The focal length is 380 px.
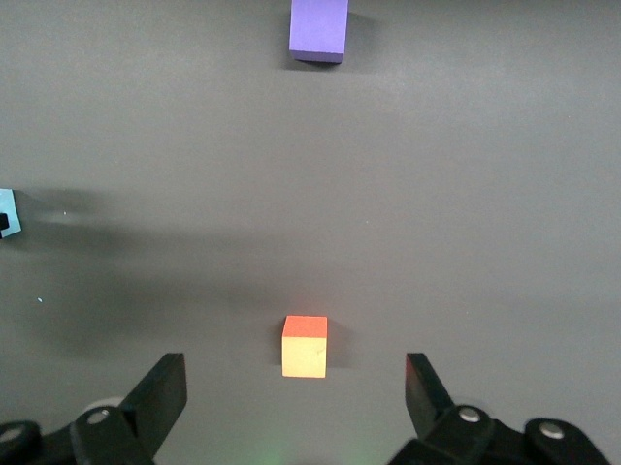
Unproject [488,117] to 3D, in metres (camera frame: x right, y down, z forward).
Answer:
(0.225, -0.150, 0.479)

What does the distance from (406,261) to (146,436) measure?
45.4 centimetres

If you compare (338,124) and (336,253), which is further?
(336,253)

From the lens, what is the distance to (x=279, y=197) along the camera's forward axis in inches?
20.33

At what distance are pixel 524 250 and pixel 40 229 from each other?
694 mm

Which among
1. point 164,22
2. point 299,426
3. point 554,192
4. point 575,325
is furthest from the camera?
point 299,426

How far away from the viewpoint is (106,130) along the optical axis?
0.502 metres

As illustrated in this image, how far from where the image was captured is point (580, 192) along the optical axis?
1.637 ft

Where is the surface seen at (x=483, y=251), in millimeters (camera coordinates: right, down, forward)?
(239, 24, 525)

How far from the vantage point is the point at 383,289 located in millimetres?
545

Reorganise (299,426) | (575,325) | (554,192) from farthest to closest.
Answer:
(299,426), (575,325), (554,192)

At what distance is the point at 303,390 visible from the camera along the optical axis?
1.948 feet

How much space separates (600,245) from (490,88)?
0.885 feet

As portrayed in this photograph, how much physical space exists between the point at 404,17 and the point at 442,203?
0.239 m

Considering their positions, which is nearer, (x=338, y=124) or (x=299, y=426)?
(x=338, y=124)

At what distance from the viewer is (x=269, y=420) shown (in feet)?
2.006

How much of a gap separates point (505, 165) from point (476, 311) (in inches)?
8.38

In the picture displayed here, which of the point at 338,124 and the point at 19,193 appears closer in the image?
the point at 338,124

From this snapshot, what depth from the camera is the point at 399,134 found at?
489 millimetres

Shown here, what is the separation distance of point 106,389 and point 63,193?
323 millimetres

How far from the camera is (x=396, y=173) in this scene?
50.2cm

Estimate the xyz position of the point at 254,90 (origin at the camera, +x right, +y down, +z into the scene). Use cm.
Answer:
(-7.5, -18.5, 48.2)

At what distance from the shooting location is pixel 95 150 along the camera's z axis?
1.672 feet
